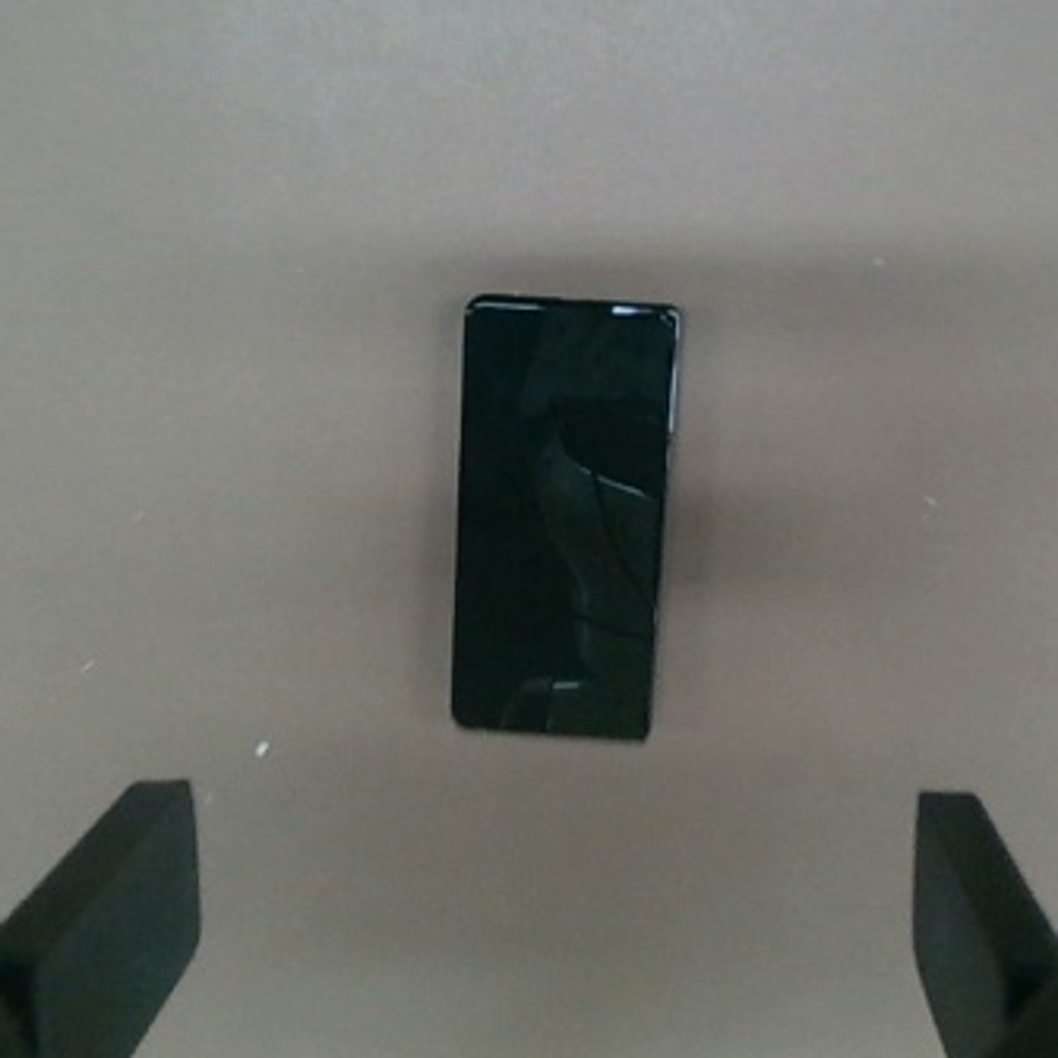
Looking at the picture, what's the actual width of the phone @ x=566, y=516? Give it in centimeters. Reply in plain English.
Just about 7 cm.
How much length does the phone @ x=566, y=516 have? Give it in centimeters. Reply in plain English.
About 16 cm.
